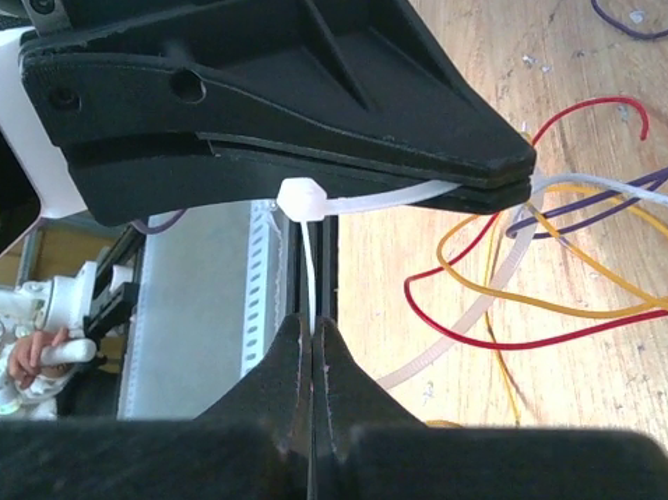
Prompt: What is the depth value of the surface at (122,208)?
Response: 15.7 centimeters

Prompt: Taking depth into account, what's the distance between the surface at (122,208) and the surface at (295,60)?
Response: 6.5 centimeters

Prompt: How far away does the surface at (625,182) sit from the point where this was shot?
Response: 20.5 centimeters

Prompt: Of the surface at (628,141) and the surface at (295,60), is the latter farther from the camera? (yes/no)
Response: no

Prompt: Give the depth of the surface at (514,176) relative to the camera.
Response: 11.3 centimeters

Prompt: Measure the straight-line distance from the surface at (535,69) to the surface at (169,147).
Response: 18.4 centimeters

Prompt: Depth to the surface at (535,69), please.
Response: 25.4 centimeters

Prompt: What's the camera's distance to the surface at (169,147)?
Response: 14.4 centimeters

